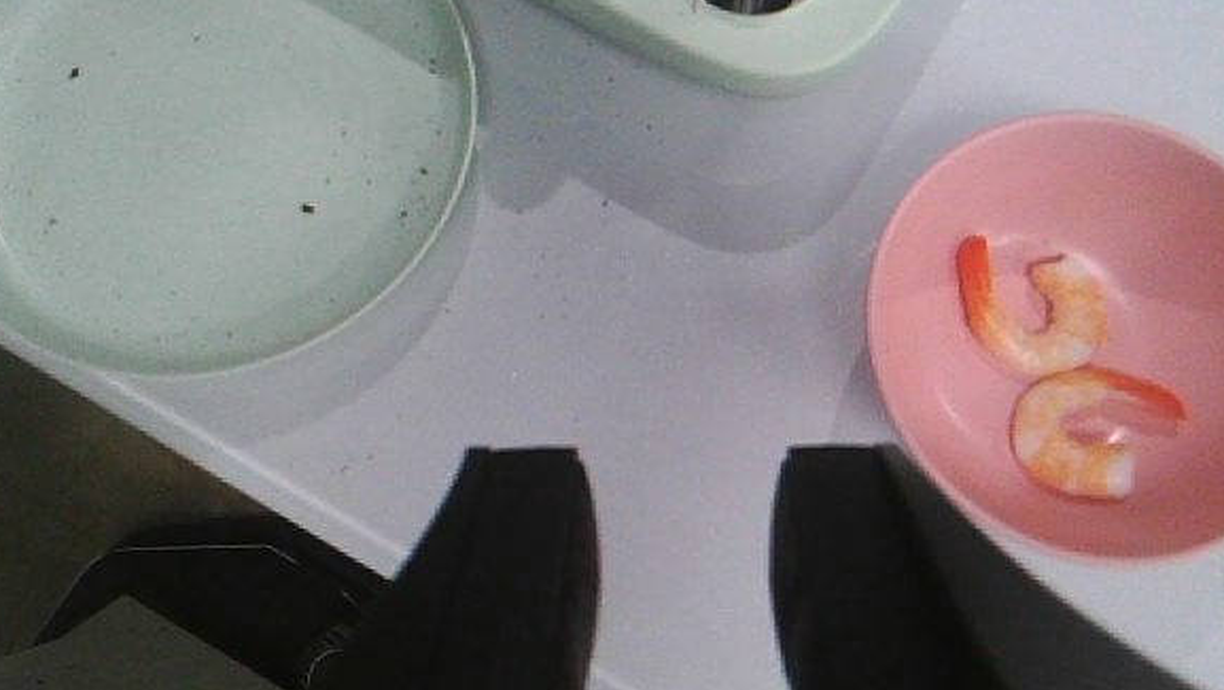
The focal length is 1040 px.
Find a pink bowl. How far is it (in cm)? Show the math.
Location: (1214, 300)
Edges: (1064, 548), (1135, 121)
Apparent span = √((1135 − 1064)² + (548 − 121)²) = 433 px
Physical span ≈ 12.8 cm
Depth = focal length × physical span ÷ apparent span = 1040 × 12.8 ÷ 433 = 30.7 cm
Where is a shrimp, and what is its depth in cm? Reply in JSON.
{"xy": [1078, 468], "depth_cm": 32.8}
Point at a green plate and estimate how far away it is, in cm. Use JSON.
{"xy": [234, 102], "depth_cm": 37.1}
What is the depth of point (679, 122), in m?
0.378
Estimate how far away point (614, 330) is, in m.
0.358
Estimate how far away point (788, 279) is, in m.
0.364
